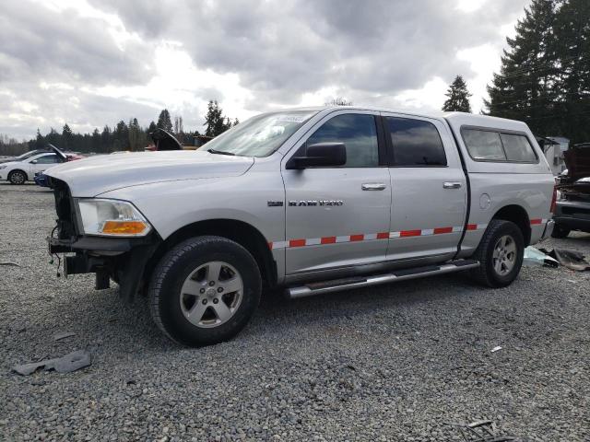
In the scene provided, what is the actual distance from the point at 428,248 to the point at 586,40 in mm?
39251

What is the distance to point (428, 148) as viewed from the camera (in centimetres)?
446

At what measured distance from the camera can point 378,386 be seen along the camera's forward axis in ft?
9.21

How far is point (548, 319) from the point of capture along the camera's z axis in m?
4.16

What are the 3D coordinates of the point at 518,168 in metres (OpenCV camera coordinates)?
(2.60, -0.61, 5.19)

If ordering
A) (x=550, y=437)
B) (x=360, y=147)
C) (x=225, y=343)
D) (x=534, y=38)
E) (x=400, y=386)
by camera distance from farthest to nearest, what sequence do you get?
(x=534, y=38)
(x=360, y=147)
(x=225, y=343)
(x=400, y=386)
(x=550, y=437)

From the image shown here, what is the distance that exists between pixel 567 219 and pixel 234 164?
722 cm

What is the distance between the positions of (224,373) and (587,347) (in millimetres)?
2843

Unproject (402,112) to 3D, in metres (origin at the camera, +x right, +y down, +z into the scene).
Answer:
(1.07, -1.08, 4.42)

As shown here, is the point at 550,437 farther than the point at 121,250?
No

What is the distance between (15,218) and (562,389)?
1018 centimetres

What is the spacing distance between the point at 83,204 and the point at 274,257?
141 centimetres

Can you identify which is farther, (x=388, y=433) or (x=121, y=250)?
(x=121, y=250)

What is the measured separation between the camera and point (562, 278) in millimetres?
5730

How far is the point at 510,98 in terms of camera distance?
37.6 m

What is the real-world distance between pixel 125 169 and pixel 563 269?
598cm

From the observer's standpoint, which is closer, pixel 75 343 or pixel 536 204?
pixel 75 343

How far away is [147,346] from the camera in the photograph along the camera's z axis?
10.7 feet

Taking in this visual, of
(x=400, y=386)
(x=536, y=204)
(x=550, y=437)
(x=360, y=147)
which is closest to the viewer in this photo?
(x=550, y=437)

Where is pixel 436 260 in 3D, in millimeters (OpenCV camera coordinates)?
(1465, 406, 4609)

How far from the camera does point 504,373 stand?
3037 millimetres

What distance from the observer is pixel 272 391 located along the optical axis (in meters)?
2.70

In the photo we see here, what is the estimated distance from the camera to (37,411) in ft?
7.91
